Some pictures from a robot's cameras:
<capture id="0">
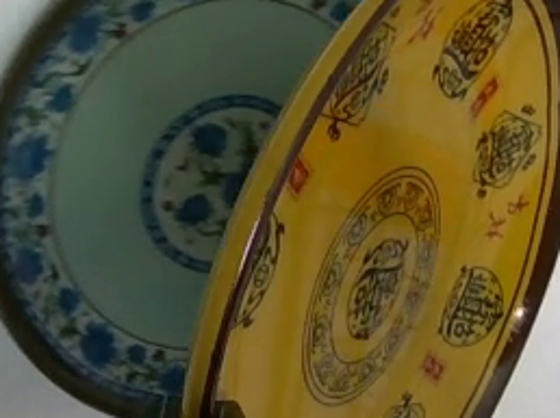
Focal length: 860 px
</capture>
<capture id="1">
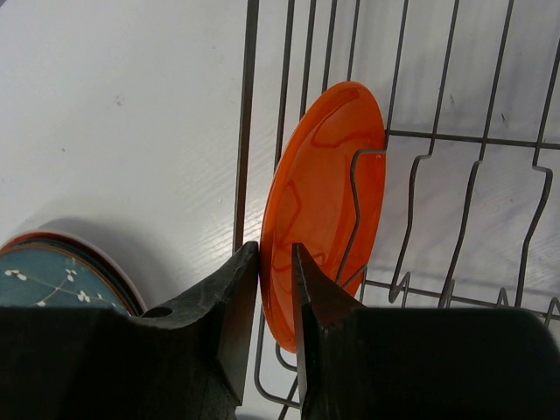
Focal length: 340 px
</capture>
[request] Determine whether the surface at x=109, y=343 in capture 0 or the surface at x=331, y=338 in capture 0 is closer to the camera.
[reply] the surface at x=331, y=338 in capture 0
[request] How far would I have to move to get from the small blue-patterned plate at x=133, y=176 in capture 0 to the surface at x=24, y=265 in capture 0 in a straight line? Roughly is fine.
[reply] 38 mm
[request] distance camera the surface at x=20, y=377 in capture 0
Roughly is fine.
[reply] 243 mm
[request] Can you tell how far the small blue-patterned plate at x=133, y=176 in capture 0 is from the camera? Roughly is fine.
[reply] 234 mm
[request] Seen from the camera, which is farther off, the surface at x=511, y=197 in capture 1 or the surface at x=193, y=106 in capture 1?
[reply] the surface at x=193, y=106 in capture 1
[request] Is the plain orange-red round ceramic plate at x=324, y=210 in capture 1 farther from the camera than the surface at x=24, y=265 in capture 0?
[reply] no
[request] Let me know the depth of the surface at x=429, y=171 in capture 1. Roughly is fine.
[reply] 243 mm
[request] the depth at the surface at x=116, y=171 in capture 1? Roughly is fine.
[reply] 319 mm
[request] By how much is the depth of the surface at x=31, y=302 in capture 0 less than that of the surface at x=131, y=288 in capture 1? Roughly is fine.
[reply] 70 mm
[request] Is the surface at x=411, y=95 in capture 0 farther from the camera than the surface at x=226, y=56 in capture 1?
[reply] no
